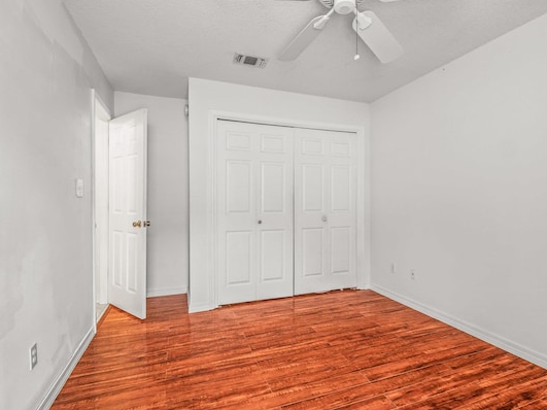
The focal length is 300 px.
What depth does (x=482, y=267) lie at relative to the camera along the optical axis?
244 centimetres

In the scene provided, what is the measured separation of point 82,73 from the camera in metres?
2.48

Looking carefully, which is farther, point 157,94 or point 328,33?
point 157,94

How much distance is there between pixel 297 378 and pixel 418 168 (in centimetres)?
239

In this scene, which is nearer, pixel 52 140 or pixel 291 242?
pixel 52 140

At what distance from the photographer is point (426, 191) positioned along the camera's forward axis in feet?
9.89

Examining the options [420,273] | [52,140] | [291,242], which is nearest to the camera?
[52,140]

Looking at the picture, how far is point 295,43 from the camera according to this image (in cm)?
198

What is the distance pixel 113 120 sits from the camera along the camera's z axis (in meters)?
3.37

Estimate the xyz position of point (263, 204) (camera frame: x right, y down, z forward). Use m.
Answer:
(-0.11, 0.00, 3.54)

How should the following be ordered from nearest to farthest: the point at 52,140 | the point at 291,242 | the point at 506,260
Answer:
1. the point at 52,140
2. the point at 506,260
3. the point at 291,242

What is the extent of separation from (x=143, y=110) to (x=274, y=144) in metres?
1.42

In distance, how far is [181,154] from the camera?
391 centimetres

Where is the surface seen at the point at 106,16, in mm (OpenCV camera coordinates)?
(-1189, -1347, 2210)

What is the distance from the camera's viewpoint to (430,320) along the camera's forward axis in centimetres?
282

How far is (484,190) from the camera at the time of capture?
2430 mm

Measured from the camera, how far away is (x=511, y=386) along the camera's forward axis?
5.83 ft

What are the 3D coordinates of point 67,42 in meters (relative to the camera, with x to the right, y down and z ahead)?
(-1.42, -1.12, 2.14)

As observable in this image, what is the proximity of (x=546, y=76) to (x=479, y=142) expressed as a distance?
2.03 ft

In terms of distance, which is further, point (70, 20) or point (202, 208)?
point (202, 208)

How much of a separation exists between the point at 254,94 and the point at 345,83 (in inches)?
40.6

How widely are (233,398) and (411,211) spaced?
252cm

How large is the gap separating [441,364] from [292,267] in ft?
6.28
